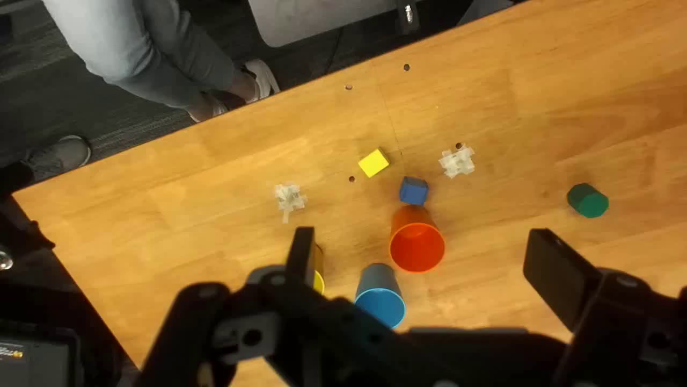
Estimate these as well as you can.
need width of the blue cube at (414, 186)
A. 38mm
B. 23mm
A.
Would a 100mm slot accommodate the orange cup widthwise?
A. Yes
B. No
A.
